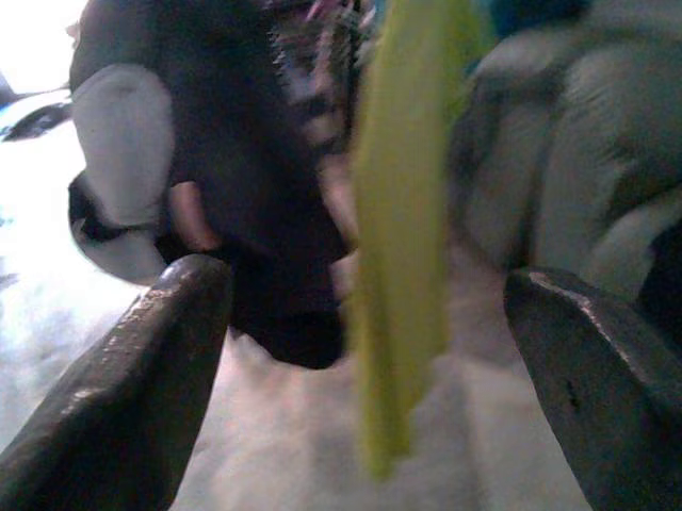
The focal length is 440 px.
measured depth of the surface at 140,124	30.7 centimeters
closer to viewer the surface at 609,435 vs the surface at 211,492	the surface at 609,435
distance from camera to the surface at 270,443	81.4 centimeters
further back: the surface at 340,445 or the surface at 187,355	the surface at 340,445
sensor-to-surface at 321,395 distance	87.6 centimeters
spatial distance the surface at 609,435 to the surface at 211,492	84.7 centimeters
